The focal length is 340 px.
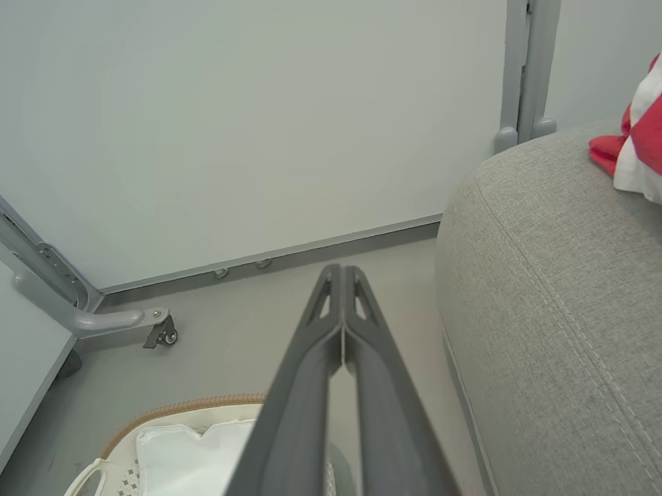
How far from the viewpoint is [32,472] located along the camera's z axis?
574 mm

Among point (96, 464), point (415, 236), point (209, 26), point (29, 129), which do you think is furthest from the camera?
point (415, 236)

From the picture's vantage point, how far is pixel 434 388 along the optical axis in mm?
517

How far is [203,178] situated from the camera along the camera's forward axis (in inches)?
24.80

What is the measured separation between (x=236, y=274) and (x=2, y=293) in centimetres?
43.6

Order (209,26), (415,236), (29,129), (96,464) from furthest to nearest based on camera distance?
(415,236) → (29,129) → (209,26) → (96,464)

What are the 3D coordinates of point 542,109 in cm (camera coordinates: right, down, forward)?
(36.3, -23.8, 57.0)

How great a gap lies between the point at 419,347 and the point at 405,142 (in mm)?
360

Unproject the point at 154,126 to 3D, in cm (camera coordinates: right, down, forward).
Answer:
(-29.9, -20.6, 56.4)

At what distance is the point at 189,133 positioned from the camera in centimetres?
57.6

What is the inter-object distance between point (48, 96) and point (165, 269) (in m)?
0.390

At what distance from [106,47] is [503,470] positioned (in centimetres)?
71.1

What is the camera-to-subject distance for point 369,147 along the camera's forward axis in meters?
0.607

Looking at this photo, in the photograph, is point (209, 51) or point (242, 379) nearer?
point (209, 51)

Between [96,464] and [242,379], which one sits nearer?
[96,464]

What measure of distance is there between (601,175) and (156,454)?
58.2cm

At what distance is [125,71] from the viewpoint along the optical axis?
1.666ft

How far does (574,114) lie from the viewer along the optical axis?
57.8cm

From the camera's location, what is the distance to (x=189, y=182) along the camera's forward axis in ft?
2.081

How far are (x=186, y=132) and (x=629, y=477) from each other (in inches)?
25.66

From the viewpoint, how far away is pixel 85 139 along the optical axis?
1.877 ft

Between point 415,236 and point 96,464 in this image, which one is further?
point 415,236

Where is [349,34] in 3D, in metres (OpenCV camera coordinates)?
(0.027, -0.317, 0.493)
